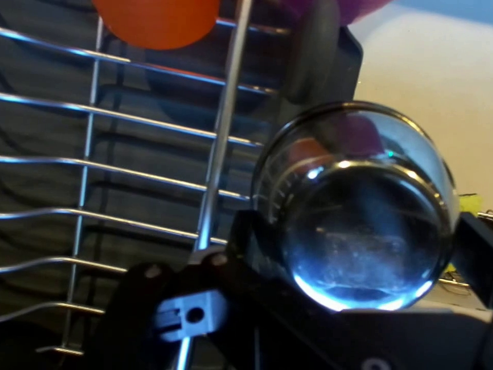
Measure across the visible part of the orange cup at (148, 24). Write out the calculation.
Physical size ≈ 5.0 cm
Edge pixels: (105, 24), (214, 24)
Size in pixels = 214 − 105 = 109 px
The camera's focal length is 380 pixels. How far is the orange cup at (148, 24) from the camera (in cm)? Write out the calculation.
Depth = focal length × physical size / size in pixels = 380 × 5.0 / 109 = 17.4 cm
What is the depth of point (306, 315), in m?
0.086
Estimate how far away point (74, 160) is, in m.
0.218
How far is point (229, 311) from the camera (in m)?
0.101
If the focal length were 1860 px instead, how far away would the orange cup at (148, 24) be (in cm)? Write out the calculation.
Depth = focal length × physical size / size in pixels = 1860 × 5.0 / 109 = 85.3 cm
